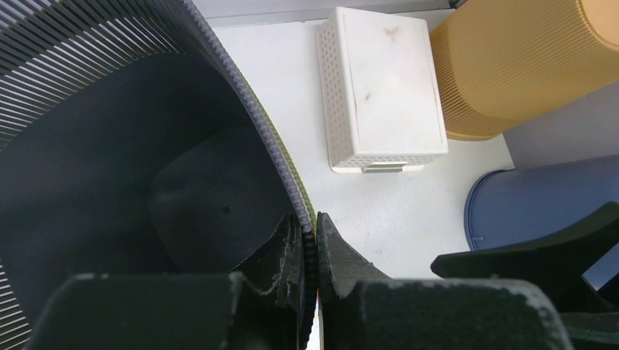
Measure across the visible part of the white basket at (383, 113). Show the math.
Real span ~ 20.9 cm
Opposite edges: (323, 94), (436, 82)
Span in the image = sqrt((436 - 323)**2 + (94 - 82)**2) = 114 px
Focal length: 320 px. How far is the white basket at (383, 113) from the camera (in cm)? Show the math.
Distance from the camera = focal length * real span / span in the image = 320 * 20.9 / 114 = 58.7 cm
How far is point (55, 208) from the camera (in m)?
0.218
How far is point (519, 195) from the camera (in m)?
0.580
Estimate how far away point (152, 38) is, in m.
0.185
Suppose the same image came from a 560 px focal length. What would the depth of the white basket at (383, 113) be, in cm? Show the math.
Distance from the camera = focal length * real span / span in the image = 560 * 20.9 / 114 = 102.7 cm
